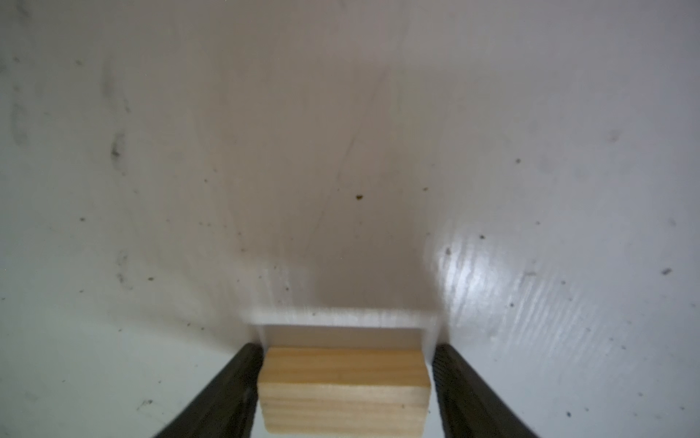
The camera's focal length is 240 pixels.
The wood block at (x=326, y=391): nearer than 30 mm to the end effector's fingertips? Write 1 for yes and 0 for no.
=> 1
